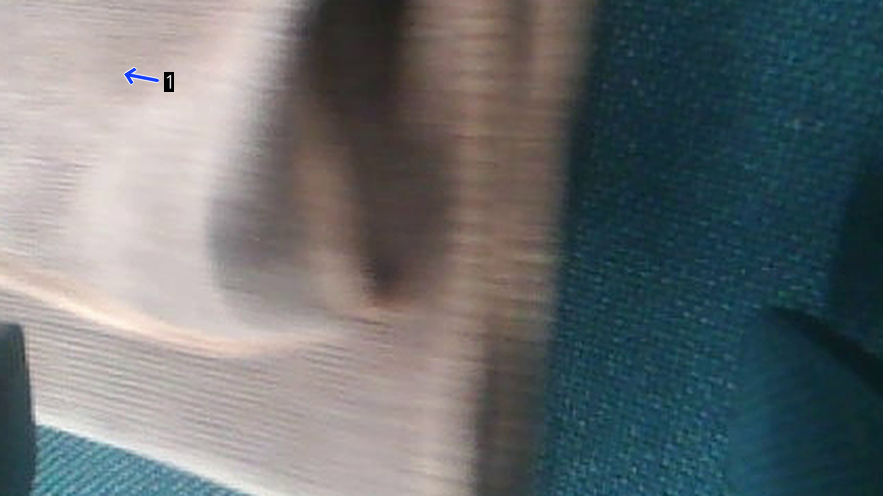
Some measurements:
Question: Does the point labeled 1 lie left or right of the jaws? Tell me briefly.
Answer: Left, no doubt.

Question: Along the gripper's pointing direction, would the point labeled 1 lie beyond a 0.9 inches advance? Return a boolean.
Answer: true

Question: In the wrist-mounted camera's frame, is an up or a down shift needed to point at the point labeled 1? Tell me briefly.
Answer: Shift up, then it points at the point labeled 1.

